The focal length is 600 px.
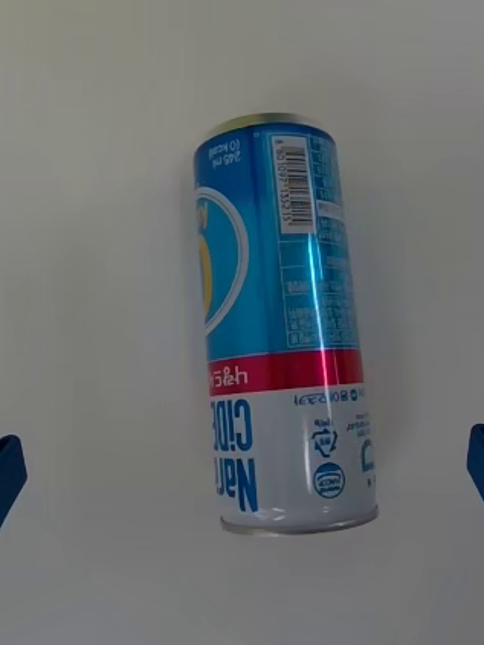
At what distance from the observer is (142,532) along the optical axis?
0.225 meters

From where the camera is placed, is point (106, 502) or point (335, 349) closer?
point (335, 349)

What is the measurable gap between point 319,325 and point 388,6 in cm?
15.7

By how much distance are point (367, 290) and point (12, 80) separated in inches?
6.93

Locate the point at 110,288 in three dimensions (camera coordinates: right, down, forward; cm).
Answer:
(-5.2, -1.4, 23.8)

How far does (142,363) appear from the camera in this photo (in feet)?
0.764

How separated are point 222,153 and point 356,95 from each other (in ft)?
0.272

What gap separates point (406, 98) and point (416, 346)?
0.104 meters

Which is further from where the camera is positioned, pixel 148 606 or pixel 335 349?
pixel 148 606

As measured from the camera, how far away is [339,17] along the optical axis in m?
0.251

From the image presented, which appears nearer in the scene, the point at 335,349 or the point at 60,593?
the point at 335,349

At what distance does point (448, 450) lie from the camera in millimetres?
224

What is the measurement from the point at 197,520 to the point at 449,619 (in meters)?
0.095

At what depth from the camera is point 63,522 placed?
0.741 ft

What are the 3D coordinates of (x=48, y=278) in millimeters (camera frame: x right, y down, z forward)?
(-77, -18, 240)

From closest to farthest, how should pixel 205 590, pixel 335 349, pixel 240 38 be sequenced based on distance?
pixel 335 349, pixel 205 590, pixel 240 38

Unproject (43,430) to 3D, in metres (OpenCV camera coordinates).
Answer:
(-0.075, 0.041, 0.231)

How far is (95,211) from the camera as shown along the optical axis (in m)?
0.243

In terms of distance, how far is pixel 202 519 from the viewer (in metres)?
0.224

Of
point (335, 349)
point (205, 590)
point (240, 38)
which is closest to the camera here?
point (335, 349)

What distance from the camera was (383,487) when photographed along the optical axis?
0.224 m

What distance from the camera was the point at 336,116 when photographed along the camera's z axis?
0.245 metres

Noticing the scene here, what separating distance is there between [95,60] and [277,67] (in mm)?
79
